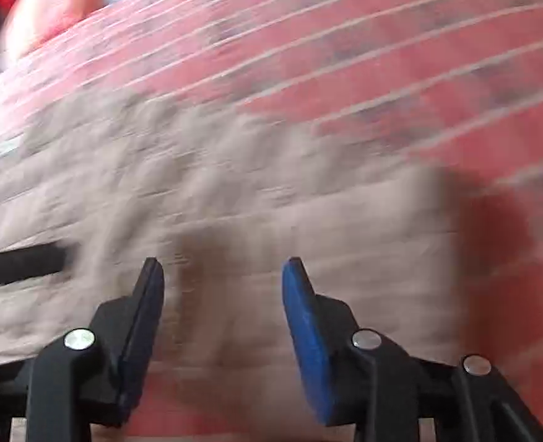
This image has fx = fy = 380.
Operator: Report the depth value at the spot at pixel (324,64).
1: 10.5 inches
2: 6.4 inches
Robot: 1
Operator: Estimate depth: the spot at pixel (120,92).
1: 12.5 inches
2: 3.1 inches
3: 6.2 inches
Robot: 1
Operator: Tell me if the spot at pixel (228,209) is farther away than the spot at pixel (160,123).
1: No
2: Yes
Robot: 1
Operator: Depth of the spot at pixel (459,1) from the viewer?
1: 19.5 inches
2: 10.1 inches
Robot: 2
Operator: how far away is the spot at pixel (56,364) from the camera in this shot
1: 5.1 inches
2: 2.5 inches
3: 1.3 inches
Robot: 2
